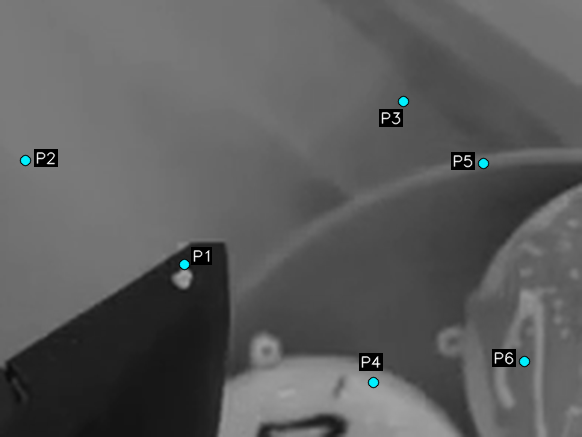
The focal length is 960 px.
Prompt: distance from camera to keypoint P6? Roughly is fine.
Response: 19 cm

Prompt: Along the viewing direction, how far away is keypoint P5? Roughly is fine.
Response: 21 cm

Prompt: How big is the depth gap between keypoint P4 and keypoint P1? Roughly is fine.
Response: 11 cm

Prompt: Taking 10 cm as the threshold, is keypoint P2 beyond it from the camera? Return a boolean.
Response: True

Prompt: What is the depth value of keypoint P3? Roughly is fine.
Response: 24 cm

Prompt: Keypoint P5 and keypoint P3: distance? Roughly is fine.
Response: 3 cm

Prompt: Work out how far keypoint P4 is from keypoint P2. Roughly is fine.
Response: 10 cm

